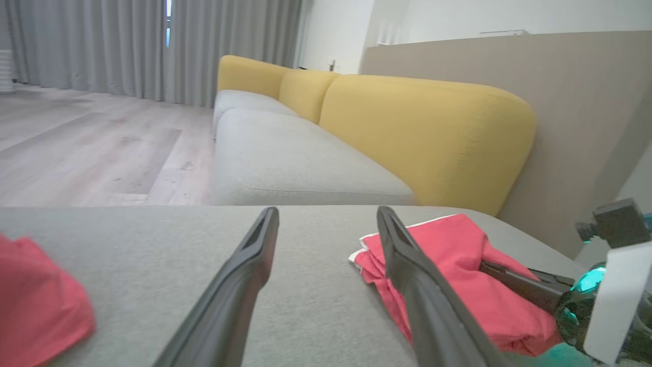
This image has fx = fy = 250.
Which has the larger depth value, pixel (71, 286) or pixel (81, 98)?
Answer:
Pixel (81, 98) is the more distant one.
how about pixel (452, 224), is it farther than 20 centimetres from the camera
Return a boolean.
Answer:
true
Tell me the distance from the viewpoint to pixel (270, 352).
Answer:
Roughly 17.8 centimetres from the viewpoint.
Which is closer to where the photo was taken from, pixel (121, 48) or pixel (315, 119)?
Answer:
Pixel (315, 119), by the look of it.
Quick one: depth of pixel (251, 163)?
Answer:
It's about 63.7 centimetres away.
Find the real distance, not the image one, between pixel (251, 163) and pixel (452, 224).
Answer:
I get 49.3 centimetres.
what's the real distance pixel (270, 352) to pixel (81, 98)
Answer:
The distance is about 338.5 centimetres.
